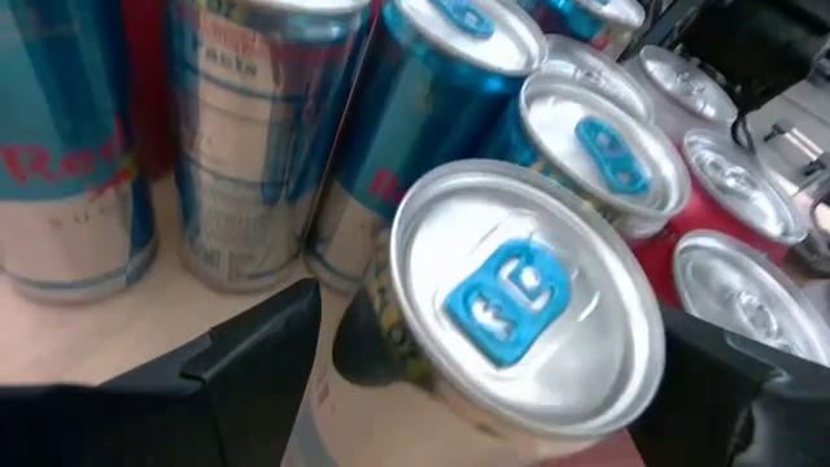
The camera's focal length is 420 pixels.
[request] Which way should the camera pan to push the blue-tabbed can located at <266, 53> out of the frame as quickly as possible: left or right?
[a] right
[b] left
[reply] a
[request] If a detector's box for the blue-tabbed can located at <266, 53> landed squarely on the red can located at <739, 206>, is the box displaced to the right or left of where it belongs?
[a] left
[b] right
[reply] b
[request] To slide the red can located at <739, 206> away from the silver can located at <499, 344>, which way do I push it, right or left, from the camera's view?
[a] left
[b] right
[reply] b
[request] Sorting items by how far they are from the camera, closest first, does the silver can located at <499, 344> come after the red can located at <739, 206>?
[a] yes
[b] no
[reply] b
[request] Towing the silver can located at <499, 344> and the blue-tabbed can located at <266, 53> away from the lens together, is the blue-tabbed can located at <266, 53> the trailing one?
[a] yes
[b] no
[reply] b
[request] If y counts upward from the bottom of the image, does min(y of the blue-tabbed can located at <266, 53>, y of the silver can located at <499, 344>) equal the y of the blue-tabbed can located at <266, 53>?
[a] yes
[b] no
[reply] b
